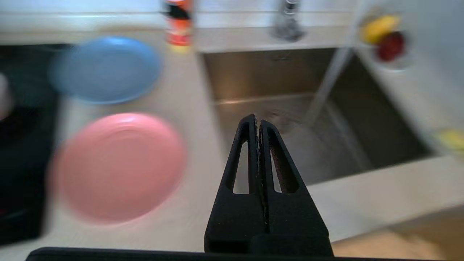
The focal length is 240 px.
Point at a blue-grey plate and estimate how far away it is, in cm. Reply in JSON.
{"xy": [105, 73], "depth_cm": 53.4}
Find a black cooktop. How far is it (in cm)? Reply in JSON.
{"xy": [28, 128], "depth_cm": 43.0}
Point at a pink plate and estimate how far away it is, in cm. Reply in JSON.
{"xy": [120, 165], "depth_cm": 41.7}
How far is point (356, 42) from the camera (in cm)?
76.7
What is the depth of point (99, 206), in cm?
36.7
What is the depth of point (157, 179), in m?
0.411
